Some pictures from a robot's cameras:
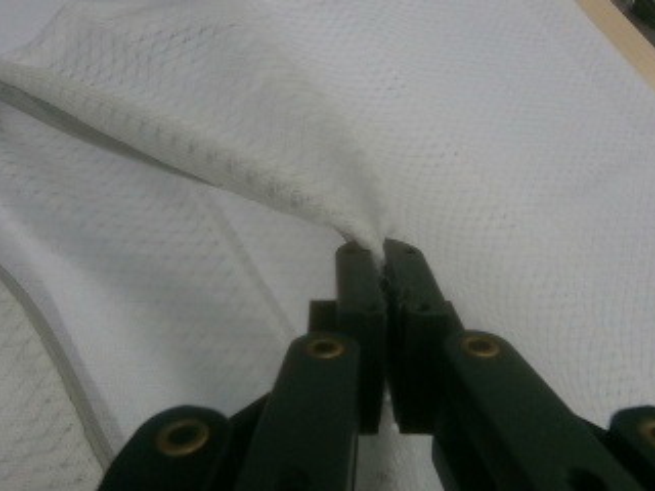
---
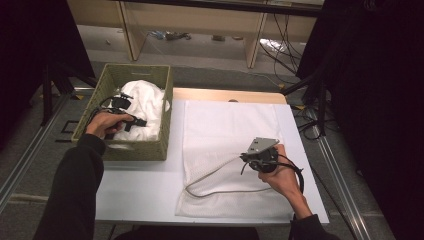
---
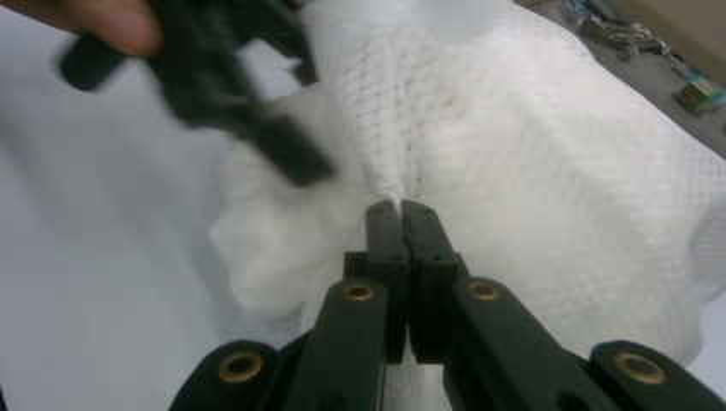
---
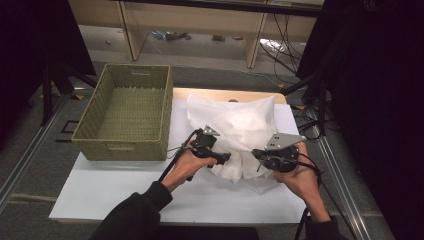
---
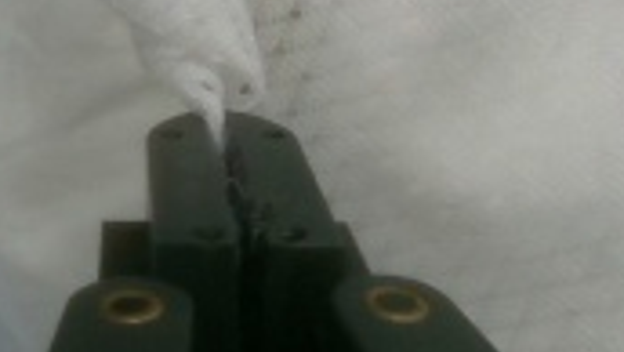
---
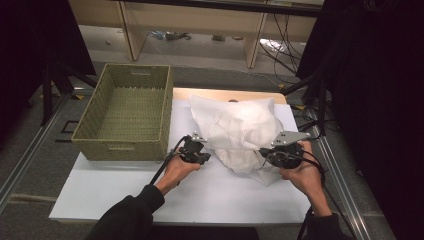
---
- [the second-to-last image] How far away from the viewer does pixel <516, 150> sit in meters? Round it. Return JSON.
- {"estimate_m": 0.12}
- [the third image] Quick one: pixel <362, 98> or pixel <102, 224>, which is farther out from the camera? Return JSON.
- {"estimate": "pixel <102, 224>"}
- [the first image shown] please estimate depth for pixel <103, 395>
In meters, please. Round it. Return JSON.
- {"estimate_m": 0.16}
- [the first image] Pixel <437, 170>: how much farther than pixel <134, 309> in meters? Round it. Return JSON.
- {"estimate_m": 0.07}
